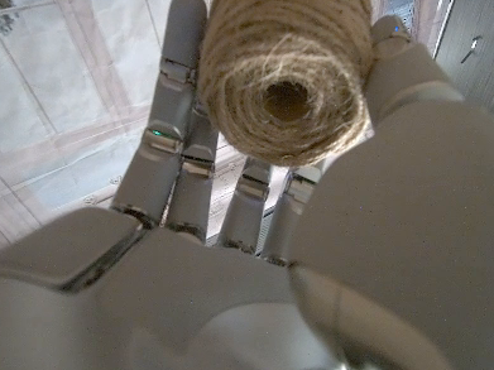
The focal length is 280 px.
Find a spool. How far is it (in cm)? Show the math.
Position in the image: (284, 51)
Opposite edges: (201, 54), (372, 54)
Size in the image = 372 - 201 = 171 px
Physical size: about 5.5 cm
Depth = focal length * physical size / size in the image = 280 * 5.5 / 171 = 9.0 cm
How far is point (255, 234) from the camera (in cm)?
13.3
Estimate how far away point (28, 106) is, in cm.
40.9
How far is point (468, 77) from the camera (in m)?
1.738
